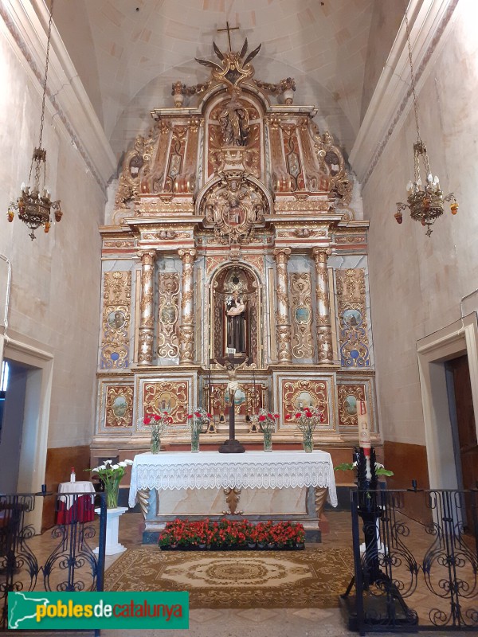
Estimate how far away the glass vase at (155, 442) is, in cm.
792.6
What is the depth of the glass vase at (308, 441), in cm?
802.3
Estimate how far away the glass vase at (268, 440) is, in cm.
850.0
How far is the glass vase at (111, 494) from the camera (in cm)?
705.9
